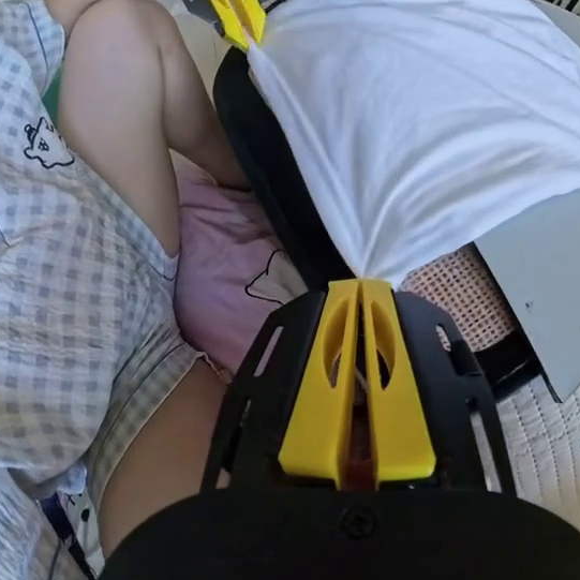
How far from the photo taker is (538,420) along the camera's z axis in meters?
0.151

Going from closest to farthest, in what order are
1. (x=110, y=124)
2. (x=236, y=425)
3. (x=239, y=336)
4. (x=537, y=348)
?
(x=236, y=425) → (x=537, y=348) → (x=110, y=124) → (x=239, y=336)

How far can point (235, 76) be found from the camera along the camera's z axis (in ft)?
0.806

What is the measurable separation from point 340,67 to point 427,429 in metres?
0.238

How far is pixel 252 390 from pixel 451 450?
0.053 meters

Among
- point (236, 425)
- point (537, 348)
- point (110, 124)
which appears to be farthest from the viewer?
point (110, 124)

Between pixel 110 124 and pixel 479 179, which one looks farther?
pixel 110 124

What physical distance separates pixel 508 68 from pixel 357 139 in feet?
0.548

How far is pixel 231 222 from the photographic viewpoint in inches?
21.57

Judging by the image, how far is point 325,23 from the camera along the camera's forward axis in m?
0.198

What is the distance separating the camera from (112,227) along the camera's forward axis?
0.310m

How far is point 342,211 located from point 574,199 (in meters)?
0.192

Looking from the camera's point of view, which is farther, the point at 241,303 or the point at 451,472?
the point at 241,303

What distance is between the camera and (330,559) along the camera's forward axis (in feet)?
0.127

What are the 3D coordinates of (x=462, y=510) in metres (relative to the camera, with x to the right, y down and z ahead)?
(0.029, 0.040, 0.039)

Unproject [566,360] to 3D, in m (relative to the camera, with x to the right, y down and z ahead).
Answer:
(0.175, 0.048, 0.136)

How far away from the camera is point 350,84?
18.6cm

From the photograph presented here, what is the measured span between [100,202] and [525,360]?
1.386ft

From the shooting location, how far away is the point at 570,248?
154 millimetres

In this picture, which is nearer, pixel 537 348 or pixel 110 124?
pixel 537 348

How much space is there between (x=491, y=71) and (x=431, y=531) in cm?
29.5

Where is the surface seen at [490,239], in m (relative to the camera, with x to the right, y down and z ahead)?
(0.128, -0.034, 0.163)

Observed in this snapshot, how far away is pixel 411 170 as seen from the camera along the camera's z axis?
168 millimetres
